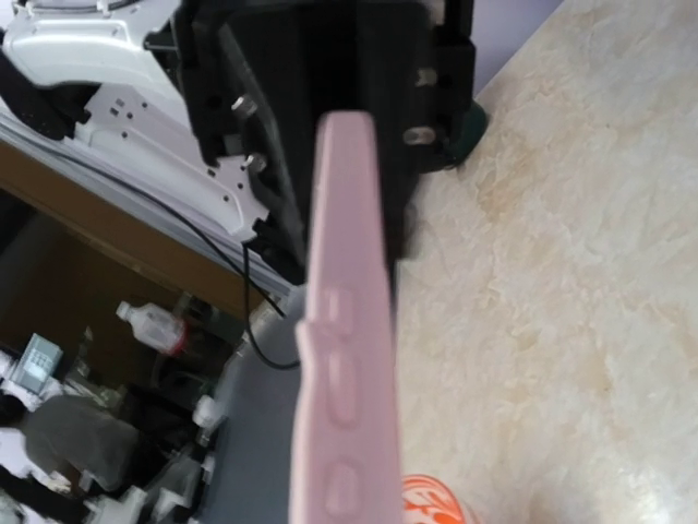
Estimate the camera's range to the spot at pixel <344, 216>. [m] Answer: The depth is 0.097 metres.
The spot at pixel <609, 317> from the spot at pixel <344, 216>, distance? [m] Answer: roughly 0.245 metres
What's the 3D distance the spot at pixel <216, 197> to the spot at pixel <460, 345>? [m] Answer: That's roughly 0.264 metres.
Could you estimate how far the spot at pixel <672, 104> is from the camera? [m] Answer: 0.322 metres, roughly.
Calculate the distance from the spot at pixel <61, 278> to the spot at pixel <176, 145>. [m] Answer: Around 5.653 metres, point to point.
